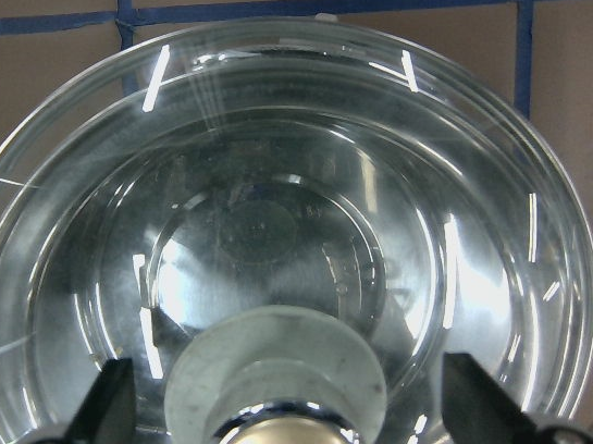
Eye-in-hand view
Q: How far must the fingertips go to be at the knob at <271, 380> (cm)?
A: 1.9 cm
